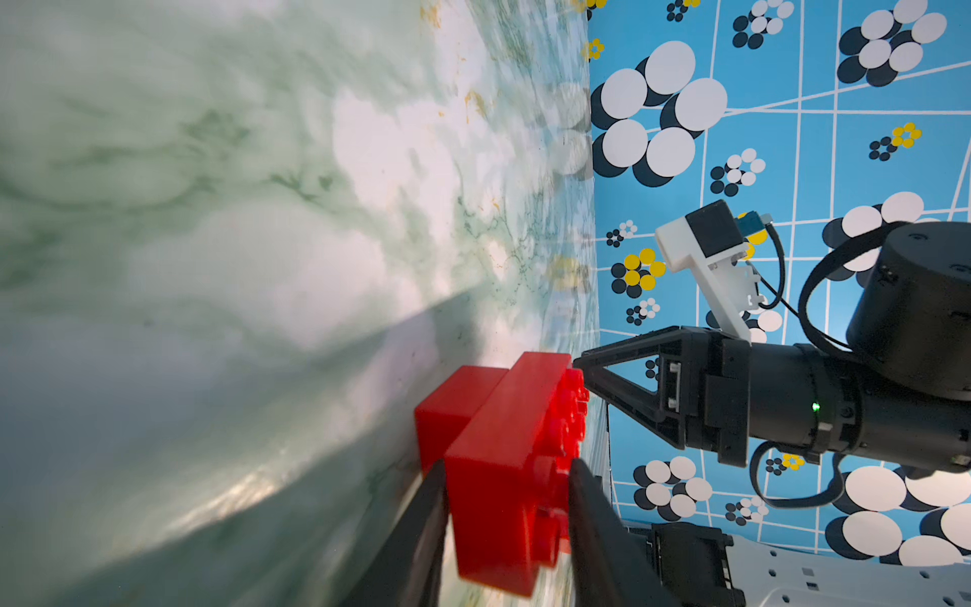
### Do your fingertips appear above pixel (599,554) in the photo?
Yes

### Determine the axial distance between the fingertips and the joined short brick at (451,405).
0.5 inches

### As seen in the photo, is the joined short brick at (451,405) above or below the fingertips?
Above

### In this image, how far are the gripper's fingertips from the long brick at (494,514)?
0.7 inches

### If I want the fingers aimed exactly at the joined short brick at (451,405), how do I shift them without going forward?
Left by 0.6 inches, up by 0.5 inches

